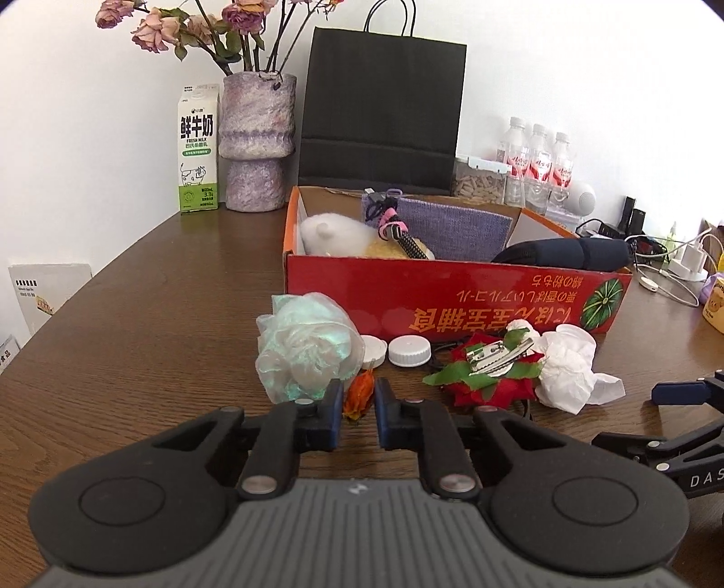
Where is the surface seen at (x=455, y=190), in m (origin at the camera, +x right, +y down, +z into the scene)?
(0.169, -0.197, 0.554)

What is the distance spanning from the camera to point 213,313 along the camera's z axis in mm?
270

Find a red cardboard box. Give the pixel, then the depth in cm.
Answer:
(452, 294), 23.1 cm

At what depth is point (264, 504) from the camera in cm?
5.2

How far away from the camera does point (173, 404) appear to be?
0.178 metres

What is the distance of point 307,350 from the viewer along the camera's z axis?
0.509 feet

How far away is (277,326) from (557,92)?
778 mm

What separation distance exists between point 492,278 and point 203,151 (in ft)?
1.698

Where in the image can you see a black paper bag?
(380, 108)

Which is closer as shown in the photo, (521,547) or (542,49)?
(521,547)

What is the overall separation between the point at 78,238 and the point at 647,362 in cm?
110.8

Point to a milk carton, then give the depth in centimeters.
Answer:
(198, 149), 49.5 centimeters

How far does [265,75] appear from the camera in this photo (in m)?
0.425

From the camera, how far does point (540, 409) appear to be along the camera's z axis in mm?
198

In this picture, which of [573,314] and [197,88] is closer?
[573,314]

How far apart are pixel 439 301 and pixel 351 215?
0.232m

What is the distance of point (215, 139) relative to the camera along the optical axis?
497mm

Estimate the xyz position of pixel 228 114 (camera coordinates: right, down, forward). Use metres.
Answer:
(-0.214, -0.306, 0.459)

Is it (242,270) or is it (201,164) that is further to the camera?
(201,164)

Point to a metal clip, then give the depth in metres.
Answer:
[488, 367], 0.185 metres

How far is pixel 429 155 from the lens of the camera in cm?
51.4

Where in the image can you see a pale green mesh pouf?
(303, 344)
